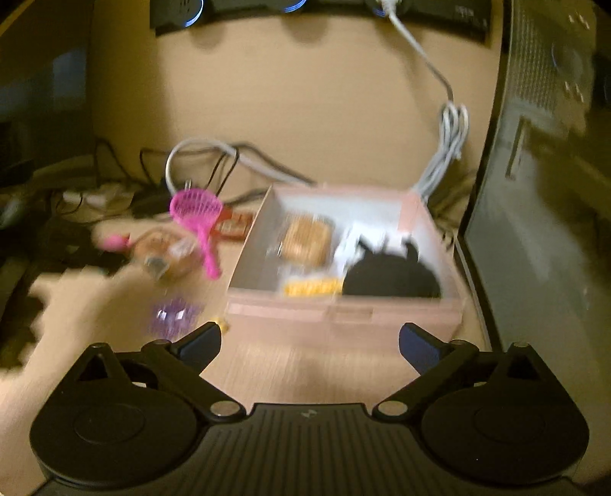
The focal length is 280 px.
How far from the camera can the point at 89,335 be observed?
0.247m

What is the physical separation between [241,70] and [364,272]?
332 millimetres

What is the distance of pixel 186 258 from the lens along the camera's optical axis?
1.020ft

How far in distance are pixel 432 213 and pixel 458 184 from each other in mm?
62

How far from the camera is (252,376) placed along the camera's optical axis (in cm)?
23.5

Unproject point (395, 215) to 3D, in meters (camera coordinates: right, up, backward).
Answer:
(0.116, 0.062, -0.371)

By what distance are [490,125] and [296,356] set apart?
0.328 meters

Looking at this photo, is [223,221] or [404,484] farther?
[223,221]

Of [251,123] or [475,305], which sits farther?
[251,123]

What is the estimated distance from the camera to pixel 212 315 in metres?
0.284

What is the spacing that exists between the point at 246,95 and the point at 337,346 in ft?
1.171

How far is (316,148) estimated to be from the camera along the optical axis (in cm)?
39.7

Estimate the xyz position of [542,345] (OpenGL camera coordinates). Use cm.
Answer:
(18.0, -6.5, -16.0)

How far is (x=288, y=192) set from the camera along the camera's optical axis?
0.360m

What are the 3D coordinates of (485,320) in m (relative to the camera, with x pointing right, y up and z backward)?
(0.185, -0.062, -0.255)

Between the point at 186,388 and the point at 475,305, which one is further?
the point at 475,305

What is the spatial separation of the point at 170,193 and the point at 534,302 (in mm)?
500

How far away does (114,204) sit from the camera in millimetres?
469

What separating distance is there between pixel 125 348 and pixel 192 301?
3.66 inches

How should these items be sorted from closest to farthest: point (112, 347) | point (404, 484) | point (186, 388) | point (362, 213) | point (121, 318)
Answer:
point (404, 484) < point (186, 388) < point (112, 347) < point (121, 318) < point (362, 213)

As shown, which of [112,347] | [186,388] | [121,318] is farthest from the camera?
[121,318]

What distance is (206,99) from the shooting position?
1.214 ft

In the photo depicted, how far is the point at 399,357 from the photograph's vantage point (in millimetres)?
251
